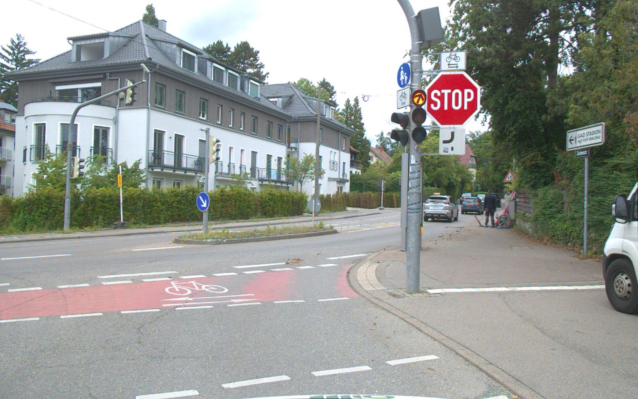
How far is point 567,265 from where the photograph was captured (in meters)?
12.1

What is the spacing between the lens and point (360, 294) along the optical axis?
8810mm

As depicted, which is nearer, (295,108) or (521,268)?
(521,268)

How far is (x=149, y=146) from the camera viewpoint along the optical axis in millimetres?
35229

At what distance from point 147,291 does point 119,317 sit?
1877 millimetres

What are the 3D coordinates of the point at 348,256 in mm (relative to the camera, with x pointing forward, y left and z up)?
(13997, -625, -1485)

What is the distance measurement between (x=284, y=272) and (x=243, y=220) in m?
22.9

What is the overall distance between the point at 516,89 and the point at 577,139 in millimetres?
5240

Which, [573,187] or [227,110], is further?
[227,110]

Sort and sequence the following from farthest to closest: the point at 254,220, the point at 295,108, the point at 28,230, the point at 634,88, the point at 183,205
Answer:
the point at 295,108
the point at 254,220
the point at 183,205
the point at 28,230
the point at 634,88

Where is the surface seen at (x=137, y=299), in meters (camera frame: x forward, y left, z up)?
(7.95, 2.76, -1.45)

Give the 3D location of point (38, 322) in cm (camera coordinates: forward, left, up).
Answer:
(637, 340, -142)

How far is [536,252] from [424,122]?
7273mm

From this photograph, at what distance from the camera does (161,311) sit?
23.1 ft

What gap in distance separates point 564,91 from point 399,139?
933 centimetres

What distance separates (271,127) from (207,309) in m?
44.9

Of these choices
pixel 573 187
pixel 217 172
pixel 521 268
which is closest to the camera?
pixel 521 268

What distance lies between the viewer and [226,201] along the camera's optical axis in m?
32.8

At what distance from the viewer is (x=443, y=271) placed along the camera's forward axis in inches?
441

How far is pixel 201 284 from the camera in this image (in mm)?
9401

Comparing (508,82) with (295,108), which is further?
(295,108)

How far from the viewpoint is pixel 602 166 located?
13830mm

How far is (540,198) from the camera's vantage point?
18.0m
